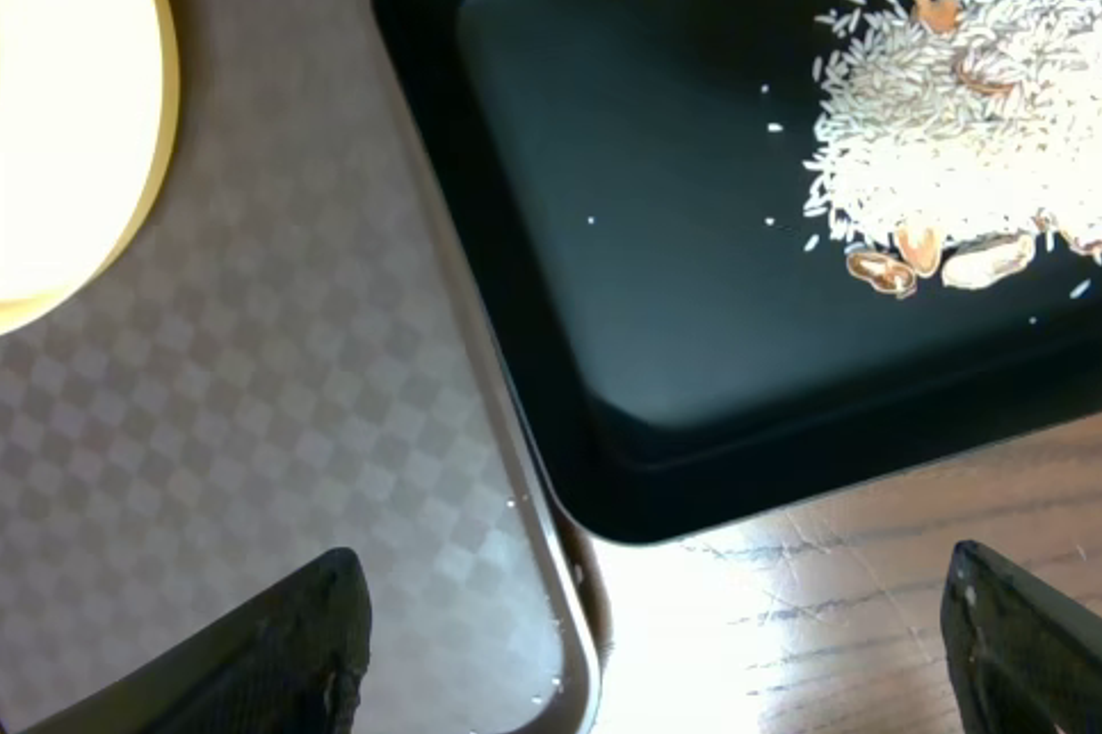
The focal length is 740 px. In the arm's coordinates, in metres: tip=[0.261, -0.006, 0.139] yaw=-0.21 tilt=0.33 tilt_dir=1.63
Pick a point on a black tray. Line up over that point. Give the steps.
Black tray: at (735, 386)
Spot straight below the gripper: (685, 398)
Error right in the picture: about 0.016 m
Error up in the picture: about 0.005 m
Picture right, in the arm's axes = (cos(yaw), sin(yaw)) = (cos(-0.21), sin(-0.21)) = (0.978, -0.208)
Picture up, in the arm's axes = (-sin(yaw), cos(yaw)) = (0.208, 0.978)
Move = error right * picture right + error up * picture up = 0.016 * (0.978, -0.208) + 0.005 * (0.208, 0.978) = (0.017, 0.002) m
Goal = tip + move = (0.261, -0.006) + (0.017, 0.002) = (0.278, -0.004) m
Length of the move = sqrt(0.017^2 + 0.002^2) = 0.017 m
Lined up to begin with (within 0.02 m)? 0.017 < 0.02, so yes
